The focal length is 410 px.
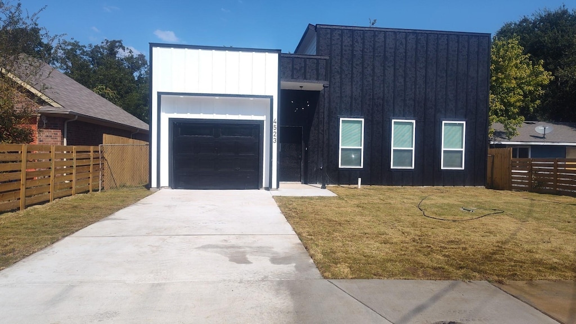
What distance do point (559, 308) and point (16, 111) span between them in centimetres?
1288

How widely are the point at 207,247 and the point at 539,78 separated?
101 ft

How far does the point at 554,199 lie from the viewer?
13.5m

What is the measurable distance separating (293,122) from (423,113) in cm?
520

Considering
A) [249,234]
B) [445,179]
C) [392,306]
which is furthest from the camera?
[445,179]

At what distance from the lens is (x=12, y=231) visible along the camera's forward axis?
24.2 ft

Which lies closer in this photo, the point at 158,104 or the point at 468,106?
the point at 158,104

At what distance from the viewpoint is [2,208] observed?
906 cm

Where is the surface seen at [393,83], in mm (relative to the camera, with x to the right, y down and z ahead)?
(4161, -3096, 16250)

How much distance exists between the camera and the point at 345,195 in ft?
43.2

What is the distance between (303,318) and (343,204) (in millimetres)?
7374

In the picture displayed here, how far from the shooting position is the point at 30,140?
1223cm

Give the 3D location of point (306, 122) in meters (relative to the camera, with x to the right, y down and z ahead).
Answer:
(0.72, -1.57, 16.27)

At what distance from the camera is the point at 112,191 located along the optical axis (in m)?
13.7

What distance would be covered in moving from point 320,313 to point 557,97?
40537mm

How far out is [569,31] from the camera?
1465 inches

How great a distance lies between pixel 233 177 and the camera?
556 inches

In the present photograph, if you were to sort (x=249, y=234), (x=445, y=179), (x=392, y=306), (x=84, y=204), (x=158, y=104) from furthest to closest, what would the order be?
(x=445, y=179) > (x=158, y=104) > (x=84, y=204) > (x=249, y=234) > (x=392, y=306)

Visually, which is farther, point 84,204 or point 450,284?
point 84,204

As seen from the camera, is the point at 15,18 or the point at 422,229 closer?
the point at 422,229

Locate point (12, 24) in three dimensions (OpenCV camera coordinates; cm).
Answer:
(-828, -413, 1238)

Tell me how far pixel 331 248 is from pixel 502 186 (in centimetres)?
1303

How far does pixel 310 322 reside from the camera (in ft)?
12.9
